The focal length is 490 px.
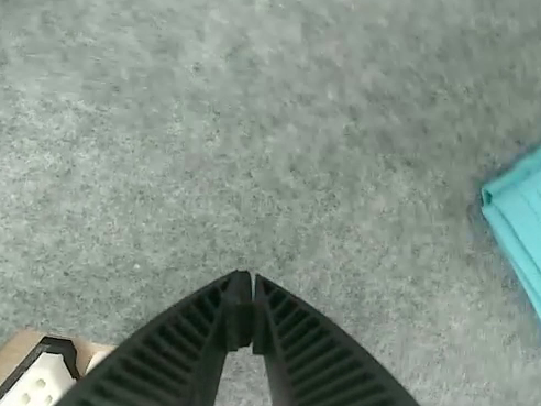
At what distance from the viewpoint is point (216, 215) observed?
0.236 meters

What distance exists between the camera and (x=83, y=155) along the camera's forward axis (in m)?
0.224

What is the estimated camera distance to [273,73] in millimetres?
221

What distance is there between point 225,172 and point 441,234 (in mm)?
112

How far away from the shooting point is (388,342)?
26.2 cm

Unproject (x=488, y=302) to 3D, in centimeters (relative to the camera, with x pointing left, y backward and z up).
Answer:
(-11.6, -26.0, -5.3)

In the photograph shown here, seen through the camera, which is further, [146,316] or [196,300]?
[146,316]

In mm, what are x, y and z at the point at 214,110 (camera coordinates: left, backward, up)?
(25, -224, 41)

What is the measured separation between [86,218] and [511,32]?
21.2 cm

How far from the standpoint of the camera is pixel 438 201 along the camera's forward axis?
0.243 metres

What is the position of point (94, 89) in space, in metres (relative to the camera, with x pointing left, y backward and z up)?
(0.076, -0.218, 0.049)

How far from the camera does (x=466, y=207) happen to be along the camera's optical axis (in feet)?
0.804

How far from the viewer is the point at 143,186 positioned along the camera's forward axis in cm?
23.0

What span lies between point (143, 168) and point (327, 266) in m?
0.100

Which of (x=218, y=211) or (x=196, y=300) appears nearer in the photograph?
(x=196, y=300)

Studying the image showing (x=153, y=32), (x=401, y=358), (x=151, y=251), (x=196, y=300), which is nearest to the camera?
(x=196, y=300)

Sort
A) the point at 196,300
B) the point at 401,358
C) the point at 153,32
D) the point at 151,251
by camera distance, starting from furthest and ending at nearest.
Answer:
the point at 401,358
the point at 151,251
the point at 153,32
the point at 196,300

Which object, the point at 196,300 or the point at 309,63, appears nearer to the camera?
the point at 196,300

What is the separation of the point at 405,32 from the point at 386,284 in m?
0.122

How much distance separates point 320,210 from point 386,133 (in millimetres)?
48

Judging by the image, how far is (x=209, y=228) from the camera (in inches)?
9.35

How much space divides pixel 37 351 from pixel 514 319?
0.245m

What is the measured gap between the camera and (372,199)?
240 millimetres
